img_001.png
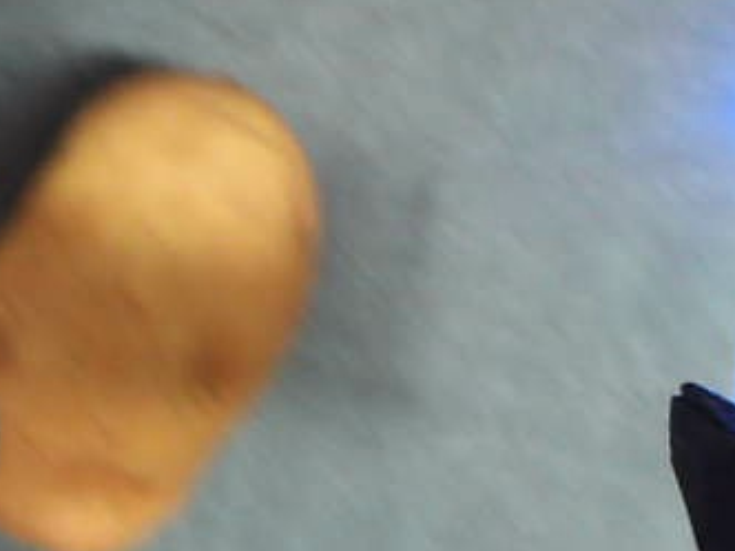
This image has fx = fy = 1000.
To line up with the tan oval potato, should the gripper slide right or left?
left

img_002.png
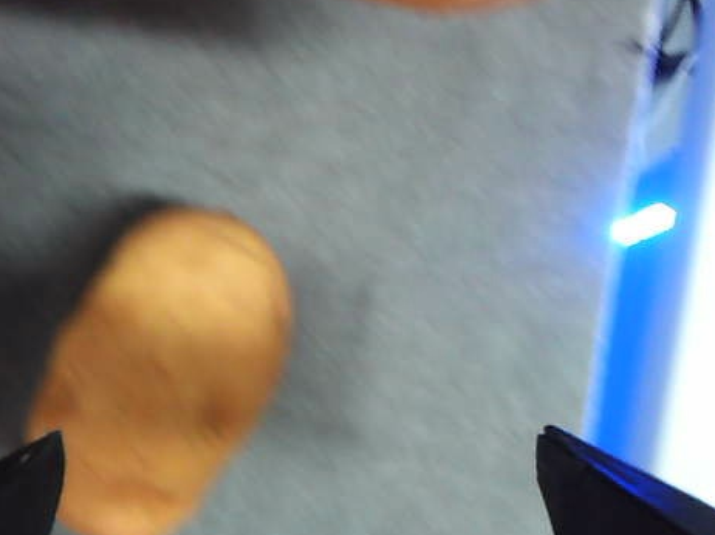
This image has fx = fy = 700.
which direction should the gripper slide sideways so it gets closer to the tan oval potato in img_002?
left

